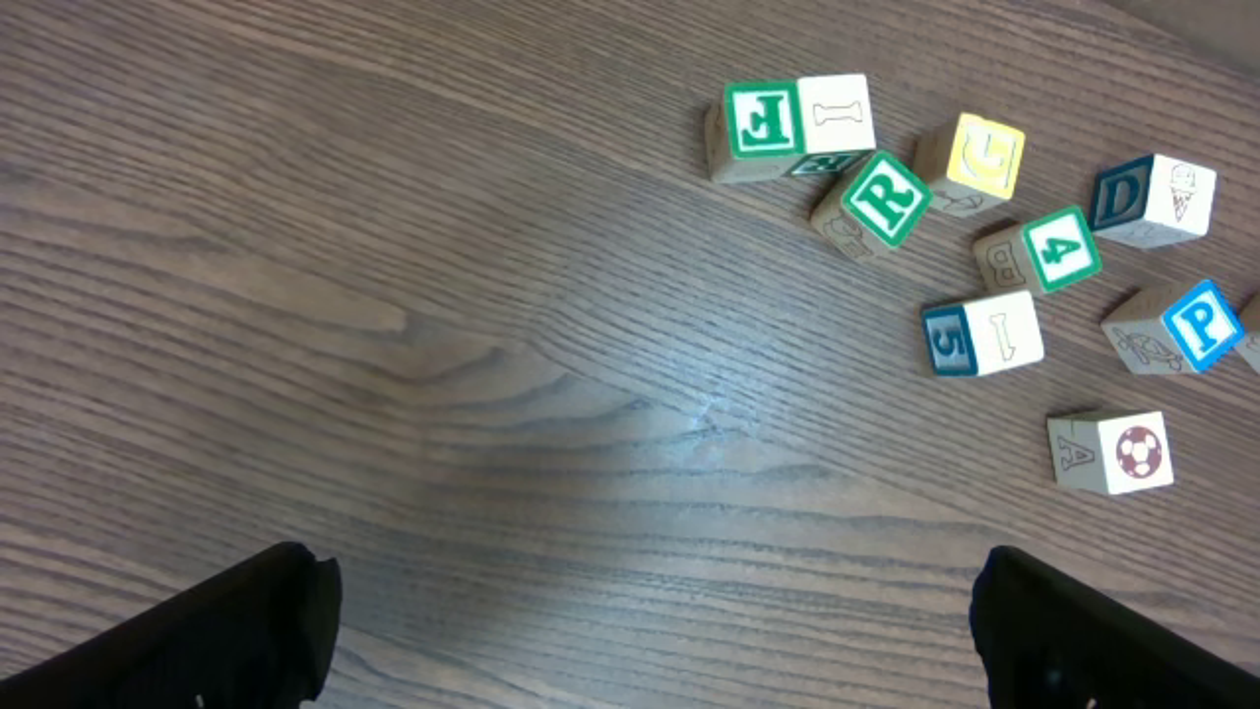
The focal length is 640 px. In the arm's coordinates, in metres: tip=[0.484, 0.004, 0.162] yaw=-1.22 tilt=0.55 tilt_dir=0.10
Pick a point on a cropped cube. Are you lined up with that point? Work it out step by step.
Cropped cube: pixel (1152, 193)
Where the gripper would land: (568, 469)
Error right in the image ≈ 0.242 m
Error up in the image ≈ 0.118 m
Image right, in the arm's axes = (cos(yaw), sin(yaw)) = (cos(-1.22), sin(-1.22)) = (0.344, -0.939)
Image up, in the arm's axes = (-sin(yaw), cos(yaw)) = (0.939, 0.344)
Move = error right × image right + error up × image up = 0.242 × (0.344, -0.939) + 0.118 × (0.939, 0.344) = (0.194, -0.187) m
Goal = tip + move = (0.484, 0.004) + (0.194, -0.187) = (0.678, -0.183) m
Distance to move = √(0.194² + (-0.187)²) = 0.269 m
Lined up (within 0.02 m)? 0.269 ≥ 0.02, so no
